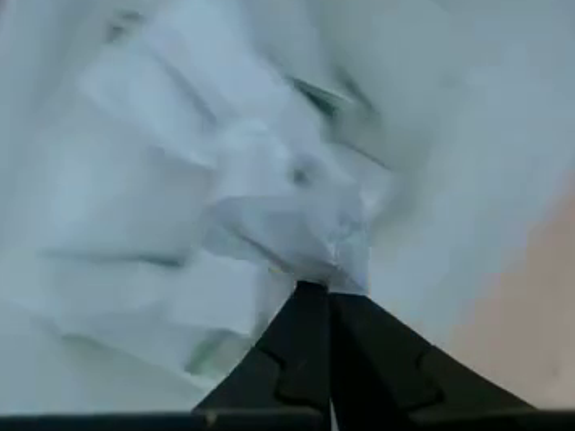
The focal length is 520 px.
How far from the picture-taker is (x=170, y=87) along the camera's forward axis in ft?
0.53

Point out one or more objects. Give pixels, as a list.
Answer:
- crumpled white packet (293,218)

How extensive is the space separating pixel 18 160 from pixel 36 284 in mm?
49

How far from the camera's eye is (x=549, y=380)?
0.818 feet

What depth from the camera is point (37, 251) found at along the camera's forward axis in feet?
0.64

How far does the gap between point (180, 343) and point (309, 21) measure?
0.13m

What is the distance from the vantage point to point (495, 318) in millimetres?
232

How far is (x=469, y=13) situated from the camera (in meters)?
0.18

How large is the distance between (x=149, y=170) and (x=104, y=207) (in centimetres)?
2.4

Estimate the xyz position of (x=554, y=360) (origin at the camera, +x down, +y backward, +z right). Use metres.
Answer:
(0.067, -0.245, 0.123)

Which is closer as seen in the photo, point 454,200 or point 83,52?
point 83,52

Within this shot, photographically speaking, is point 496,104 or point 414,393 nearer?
point 414,393

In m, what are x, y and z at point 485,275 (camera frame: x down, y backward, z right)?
(0.025, -0.222, 0.083)

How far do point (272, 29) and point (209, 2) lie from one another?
22 millimetres

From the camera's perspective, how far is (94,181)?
0.18m

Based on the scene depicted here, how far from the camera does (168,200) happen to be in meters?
0.19

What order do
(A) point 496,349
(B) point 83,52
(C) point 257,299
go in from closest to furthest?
(B) point 83,52
(C) point 257,299
(A) point 496,349

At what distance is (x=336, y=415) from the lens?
0.09m
